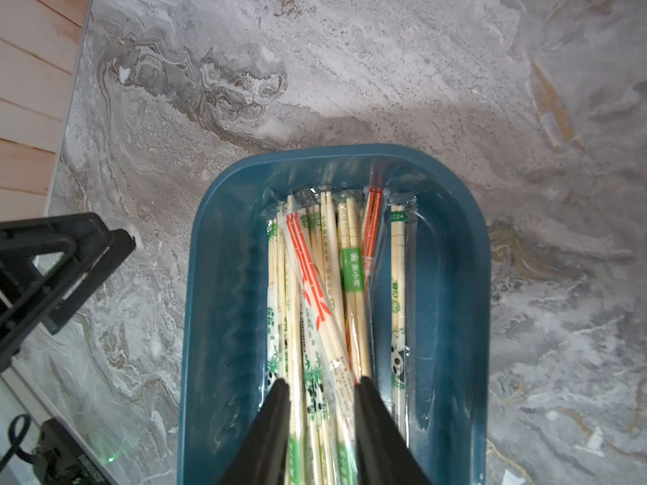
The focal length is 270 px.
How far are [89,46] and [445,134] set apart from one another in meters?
0.45

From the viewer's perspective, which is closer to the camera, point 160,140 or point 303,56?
point 303,56

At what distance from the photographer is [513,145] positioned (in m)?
0.16

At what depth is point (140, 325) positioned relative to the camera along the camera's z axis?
0.954ft

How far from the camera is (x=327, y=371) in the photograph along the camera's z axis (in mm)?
164

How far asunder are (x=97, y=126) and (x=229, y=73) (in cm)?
20.9

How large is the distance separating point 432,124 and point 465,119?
0.02 meters

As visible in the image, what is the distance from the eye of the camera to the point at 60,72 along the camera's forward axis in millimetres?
385

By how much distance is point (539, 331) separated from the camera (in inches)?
6.10

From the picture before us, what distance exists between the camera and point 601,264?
145 mm

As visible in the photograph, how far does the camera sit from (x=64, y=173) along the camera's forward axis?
0.36m

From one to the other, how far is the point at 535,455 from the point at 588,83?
19.8cm

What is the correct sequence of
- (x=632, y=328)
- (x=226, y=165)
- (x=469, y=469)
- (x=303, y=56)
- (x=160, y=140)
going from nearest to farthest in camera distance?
(x=469, y=469)
(x=632, y=328)
(x=303, y=56)
(x=226, y=165)
(x=160, y=140)

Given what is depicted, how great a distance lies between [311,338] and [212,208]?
0.10 m

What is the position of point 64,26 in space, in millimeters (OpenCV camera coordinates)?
(-359, -281, 375)

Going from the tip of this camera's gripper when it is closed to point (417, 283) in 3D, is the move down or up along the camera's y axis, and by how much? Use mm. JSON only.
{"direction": "up", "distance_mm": 25}

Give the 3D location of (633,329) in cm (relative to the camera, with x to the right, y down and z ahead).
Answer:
(16.0, 4.2, 13.9)

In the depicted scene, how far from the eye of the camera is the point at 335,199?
0.601 ft

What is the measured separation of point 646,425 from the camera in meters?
0.14

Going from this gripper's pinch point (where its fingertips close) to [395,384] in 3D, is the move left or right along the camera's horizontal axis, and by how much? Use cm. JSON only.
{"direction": "right", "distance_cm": 4.5}

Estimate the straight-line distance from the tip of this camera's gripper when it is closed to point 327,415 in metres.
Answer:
0.09

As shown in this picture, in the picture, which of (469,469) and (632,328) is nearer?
(469,469)

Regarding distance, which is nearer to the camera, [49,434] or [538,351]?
[538,351]

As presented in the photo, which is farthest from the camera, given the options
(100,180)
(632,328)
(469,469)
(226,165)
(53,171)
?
(53,171)

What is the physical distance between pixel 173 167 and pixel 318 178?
0.19 m

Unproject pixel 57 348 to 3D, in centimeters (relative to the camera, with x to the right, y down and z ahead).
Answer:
(-34.4, 12.8, 35.4)

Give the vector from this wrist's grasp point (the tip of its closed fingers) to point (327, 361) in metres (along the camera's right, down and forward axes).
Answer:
(0.001, 0.016, 0.065)
